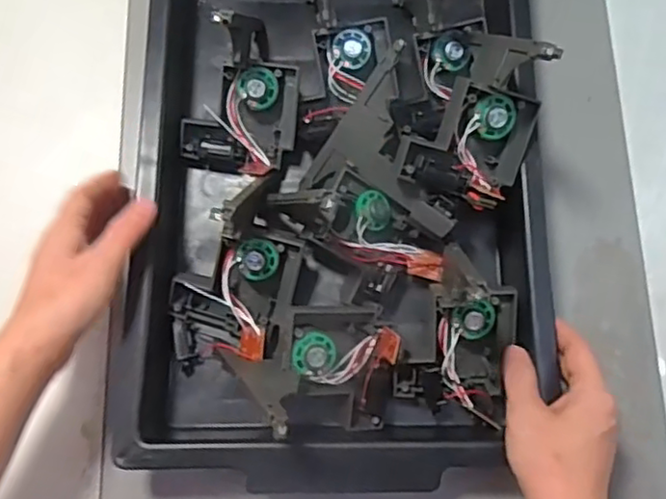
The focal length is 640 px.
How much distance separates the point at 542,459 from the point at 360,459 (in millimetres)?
107

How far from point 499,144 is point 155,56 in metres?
0.250

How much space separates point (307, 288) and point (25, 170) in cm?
43.2

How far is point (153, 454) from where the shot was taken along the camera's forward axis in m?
0.397

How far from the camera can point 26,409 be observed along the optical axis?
0.369m

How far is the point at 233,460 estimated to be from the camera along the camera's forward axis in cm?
39.6

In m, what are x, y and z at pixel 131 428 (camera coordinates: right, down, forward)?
(-0.121, 0.107, 0.400)

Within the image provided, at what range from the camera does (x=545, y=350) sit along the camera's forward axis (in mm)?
415

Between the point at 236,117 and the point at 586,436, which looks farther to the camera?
the point at 236,117

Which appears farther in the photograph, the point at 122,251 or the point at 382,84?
the point at 382,84

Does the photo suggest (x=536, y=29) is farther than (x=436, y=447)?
Yes

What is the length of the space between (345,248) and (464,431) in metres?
0.153

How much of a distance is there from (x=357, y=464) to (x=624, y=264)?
10.10 inches

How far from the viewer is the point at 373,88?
1.439ft

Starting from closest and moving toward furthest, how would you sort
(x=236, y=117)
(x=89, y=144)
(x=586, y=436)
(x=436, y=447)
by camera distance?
1. (x=586, y=436)
2. (x=436, y=447)
3. (x=236, y=117)
4. (x=89, y=144)

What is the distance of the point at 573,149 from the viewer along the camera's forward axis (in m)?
0.508

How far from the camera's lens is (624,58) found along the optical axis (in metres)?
0.527

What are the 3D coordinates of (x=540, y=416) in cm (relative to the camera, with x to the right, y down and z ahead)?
(12.0, 9.6, 37.7)

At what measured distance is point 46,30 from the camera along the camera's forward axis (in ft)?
2.191

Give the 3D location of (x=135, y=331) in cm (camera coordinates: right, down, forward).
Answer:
(-12.4, 5.1, 41.3)

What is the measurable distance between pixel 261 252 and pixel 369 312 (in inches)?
3.26

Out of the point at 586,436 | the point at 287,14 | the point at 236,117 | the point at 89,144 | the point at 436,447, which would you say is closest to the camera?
the point at 586,436

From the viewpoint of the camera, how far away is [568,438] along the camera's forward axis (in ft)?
1.201
